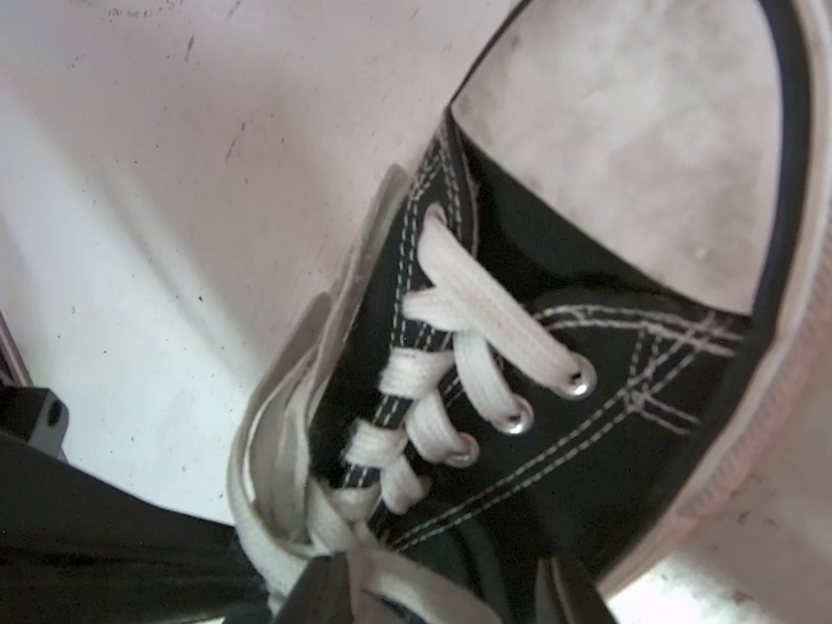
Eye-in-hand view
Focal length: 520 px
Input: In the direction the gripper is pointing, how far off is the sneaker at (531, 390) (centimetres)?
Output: 2cm.
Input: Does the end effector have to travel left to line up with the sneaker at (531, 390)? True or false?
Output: False.
